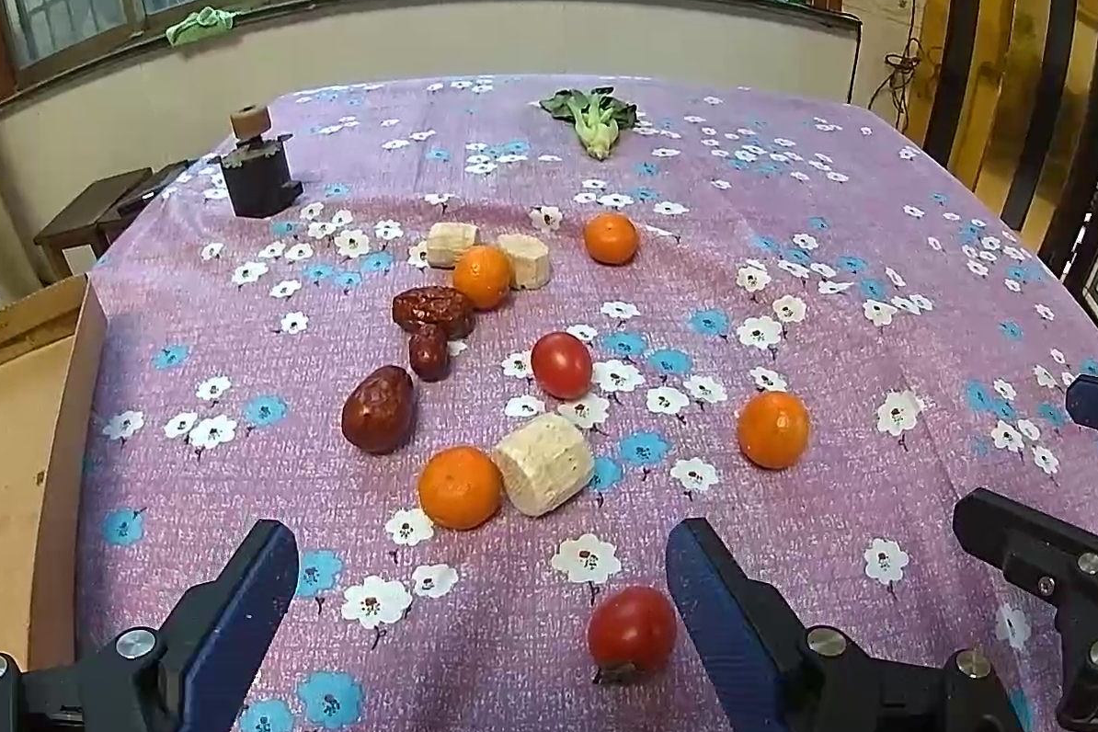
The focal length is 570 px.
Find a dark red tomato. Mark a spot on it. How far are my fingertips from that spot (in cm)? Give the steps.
Where the fingertips would meet: at (479, 522), depth ≈ 13.1 cm
Dark red tomato: at (556, 362), depth ≈ 26.2 cm
Ahead = object depth - fingertip depth = 26.2 - 13.1 = 13.1 cm
Right of the fingertips ≈ 3.5 cm
Down from the fingertips ≈ -4.0 cm
Distance = sqrt(ahead^2 + right^2 + down^2) = sqrt(13.1^2 + 3.5^2 + (-4.0)^2) = 14.1 cm
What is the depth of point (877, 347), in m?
0.250
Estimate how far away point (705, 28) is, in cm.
114.3
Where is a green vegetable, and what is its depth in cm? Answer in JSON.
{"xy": [598, 117], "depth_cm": 51.7}
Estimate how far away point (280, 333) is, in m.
0.327
